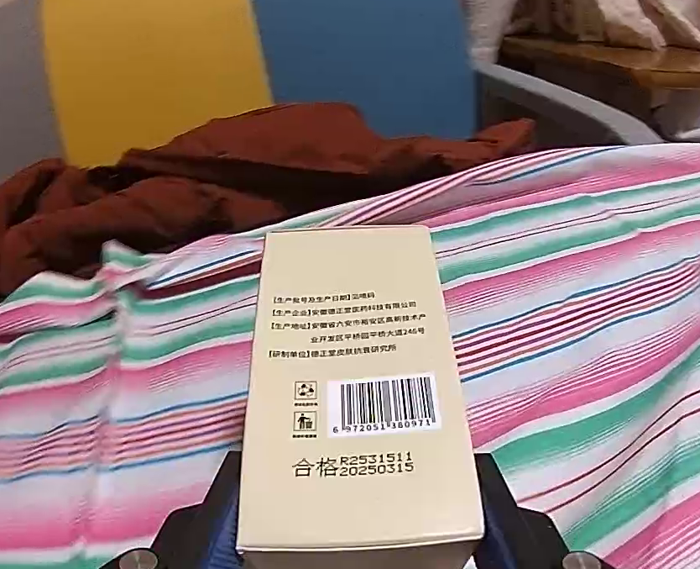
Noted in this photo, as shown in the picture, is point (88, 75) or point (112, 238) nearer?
point (112, 238)

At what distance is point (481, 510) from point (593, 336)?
0.173 metres

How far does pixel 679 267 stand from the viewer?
27.5 centimetres

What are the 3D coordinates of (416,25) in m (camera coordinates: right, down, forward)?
(0.117, -0.467, 0.840)

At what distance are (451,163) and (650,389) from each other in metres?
0.335

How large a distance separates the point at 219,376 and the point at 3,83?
2.826 feet

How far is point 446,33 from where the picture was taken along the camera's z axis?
85.3 cm

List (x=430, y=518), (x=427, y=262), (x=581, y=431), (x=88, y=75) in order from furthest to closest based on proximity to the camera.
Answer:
(x=88, y=75), (x=581, y=431), (x=427, y=262), (x=430, y=518)

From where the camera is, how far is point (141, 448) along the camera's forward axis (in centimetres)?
20.9

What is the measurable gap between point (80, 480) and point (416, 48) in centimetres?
86.6

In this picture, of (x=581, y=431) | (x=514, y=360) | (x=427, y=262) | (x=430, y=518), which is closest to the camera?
(x=430, y=518)

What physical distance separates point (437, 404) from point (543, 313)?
0.168m

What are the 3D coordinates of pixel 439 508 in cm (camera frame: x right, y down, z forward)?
(1.8, 4.4, 9.4)

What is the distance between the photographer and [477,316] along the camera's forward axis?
0.264m

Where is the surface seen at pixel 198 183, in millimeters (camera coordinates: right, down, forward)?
(-147, -100, 482)

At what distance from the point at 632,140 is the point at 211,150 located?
47.3 cm

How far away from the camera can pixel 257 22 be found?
0.789m

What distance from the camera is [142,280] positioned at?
30.2 centimetres

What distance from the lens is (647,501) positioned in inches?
6.05

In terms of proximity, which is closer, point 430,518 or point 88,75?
point 430,518

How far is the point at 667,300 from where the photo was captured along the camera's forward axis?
0.252 meters

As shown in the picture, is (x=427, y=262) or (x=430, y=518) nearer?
(x=430, y=518)

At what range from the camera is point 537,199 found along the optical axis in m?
0.363
